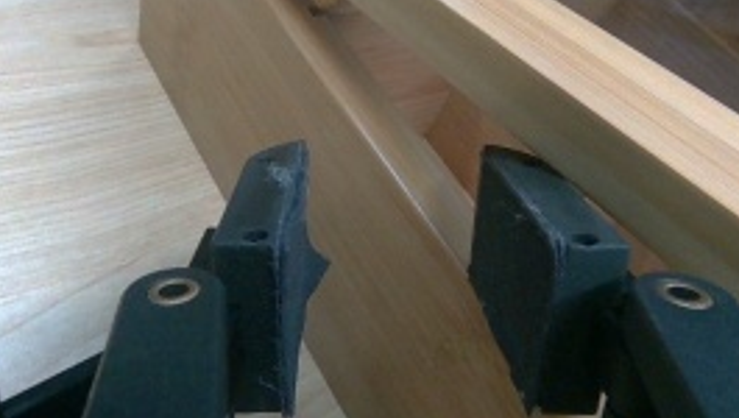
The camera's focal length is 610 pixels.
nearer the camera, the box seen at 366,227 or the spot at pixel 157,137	box seen at 366,227
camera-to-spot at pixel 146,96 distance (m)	0.21
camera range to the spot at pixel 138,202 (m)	0.18
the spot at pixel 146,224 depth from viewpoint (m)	0.18
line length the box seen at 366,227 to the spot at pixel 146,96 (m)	0.12
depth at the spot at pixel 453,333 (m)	0.12
